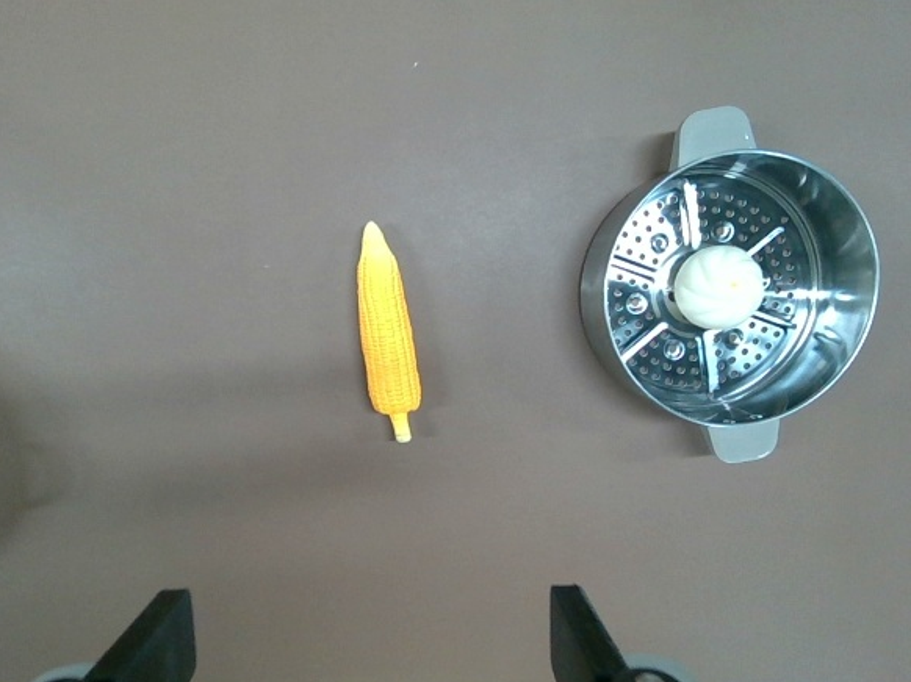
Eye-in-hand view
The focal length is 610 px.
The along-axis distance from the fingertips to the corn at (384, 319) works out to 402 millimeters.
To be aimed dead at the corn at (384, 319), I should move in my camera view up.
